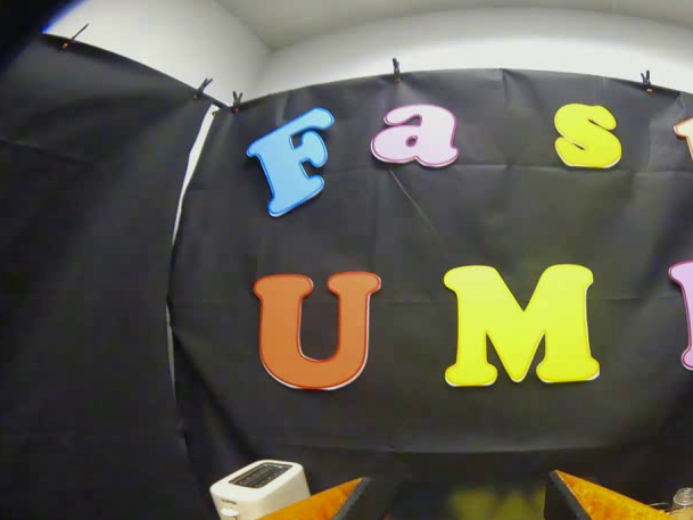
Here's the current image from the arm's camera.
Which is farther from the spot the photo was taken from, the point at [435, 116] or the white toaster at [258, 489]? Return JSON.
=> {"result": "point at [435, 116]"}
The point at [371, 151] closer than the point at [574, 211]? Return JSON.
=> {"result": false}
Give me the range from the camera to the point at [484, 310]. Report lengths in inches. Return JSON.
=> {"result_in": 30}
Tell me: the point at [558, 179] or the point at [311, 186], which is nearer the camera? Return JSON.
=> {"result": "point at [558, 179]"}
